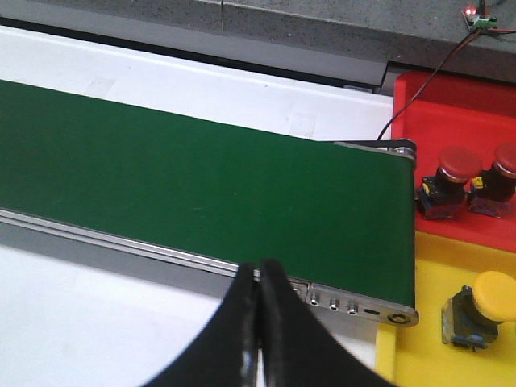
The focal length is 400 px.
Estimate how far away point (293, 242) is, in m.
0.315
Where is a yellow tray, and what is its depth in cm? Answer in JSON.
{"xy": [413, 356], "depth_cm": 32.8}
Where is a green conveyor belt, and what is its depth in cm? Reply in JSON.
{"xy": [226, 193], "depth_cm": 34.4}
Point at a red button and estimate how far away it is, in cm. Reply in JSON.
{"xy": [459, 161], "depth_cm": 36.1}
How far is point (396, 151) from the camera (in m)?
0.382
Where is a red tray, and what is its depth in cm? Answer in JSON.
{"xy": [459, 112], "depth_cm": 51.9}
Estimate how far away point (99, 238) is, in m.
0.318
